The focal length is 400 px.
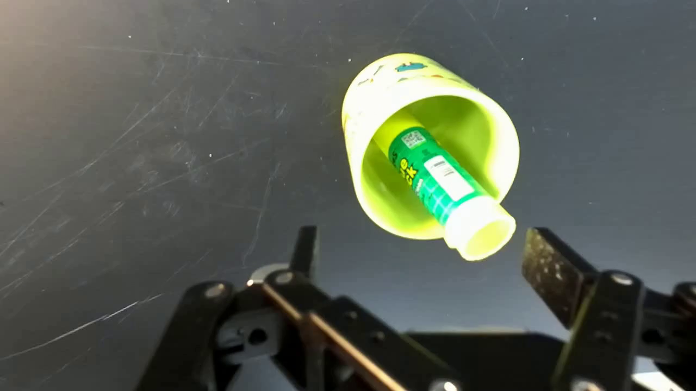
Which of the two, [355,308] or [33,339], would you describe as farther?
[33,339]

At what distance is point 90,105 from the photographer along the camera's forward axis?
0.873ft

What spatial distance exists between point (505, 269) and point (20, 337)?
448 millimetres

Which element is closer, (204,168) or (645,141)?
(204,168)

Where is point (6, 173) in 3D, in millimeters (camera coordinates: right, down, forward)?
(-244, -17, 284)

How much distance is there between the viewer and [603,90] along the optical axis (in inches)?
11.56

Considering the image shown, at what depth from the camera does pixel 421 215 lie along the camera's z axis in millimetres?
237

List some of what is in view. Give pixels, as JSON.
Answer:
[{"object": "glue", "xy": [435, 174]}]

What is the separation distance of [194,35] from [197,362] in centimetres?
22.5

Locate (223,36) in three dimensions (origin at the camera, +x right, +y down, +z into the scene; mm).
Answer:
(-80, -102, 252)

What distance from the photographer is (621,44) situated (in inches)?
10.94

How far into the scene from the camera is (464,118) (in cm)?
25.7

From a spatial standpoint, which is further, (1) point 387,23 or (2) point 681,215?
(2) point 681,215

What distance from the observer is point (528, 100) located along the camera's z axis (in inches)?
11.47

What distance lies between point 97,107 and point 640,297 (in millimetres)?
306

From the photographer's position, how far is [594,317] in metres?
0.09

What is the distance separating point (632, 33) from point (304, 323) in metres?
0.31

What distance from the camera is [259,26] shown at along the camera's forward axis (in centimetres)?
25.1
